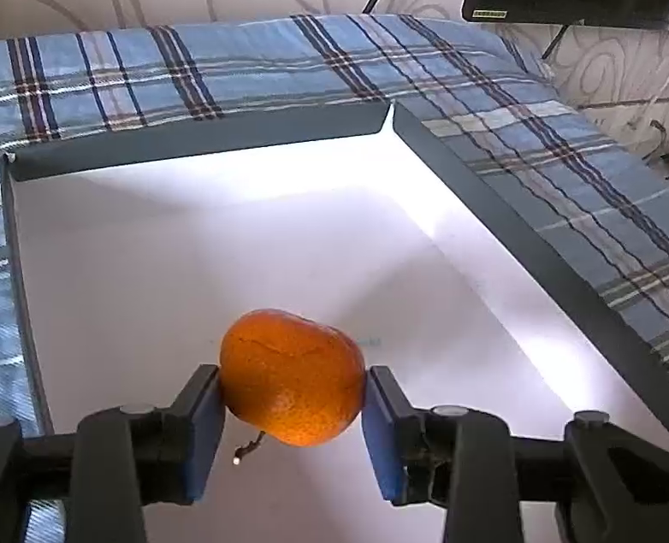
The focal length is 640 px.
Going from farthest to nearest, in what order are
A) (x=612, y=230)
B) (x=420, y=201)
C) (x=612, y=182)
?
(x=612, y=182) → (x=612, y=230) → (x=420, y=201)

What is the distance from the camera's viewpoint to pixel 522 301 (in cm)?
23.5

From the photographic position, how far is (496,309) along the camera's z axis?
247mm

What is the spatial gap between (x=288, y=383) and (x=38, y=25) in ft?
1.441

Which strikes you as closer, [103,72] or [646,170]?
[103,72]

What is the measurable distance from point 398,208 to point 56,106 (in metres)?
0.180

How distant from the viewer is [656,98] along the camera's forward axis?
0.959m

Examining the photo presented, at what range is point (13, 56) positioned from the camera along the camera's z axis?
302mm

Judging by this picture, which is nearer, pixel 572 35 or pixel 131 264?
pixel 131 264

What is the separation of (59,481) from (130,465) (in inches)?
0.54

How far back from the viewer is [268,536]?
0.548ft

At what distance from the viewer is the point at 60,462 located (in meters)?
0.086

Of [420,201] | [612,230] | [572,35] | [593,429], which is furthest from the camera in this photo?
[572,35]

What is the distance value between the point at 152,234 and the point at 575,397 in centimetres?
17.1

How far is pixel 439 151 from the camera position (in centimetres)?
26.4

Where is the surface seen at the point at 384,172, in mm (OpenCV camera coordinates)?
(23, -45, 288)

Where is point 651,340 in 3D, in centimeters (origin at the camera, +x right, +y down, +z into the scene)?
(14.1, 3.2, 25.9)

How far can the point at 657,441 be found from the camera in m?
0.184

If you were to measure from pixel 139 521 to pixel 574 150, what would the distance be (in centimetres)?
35.5

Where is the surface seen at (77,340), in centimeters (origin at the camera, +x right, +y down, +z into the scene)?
(-8.5, 2.4, 20.1)

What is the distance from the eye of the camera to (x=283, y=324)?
0.479 ft

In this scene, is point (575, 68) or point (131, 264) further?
point (575, 68)

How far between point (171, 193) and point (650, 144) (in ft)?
3.412
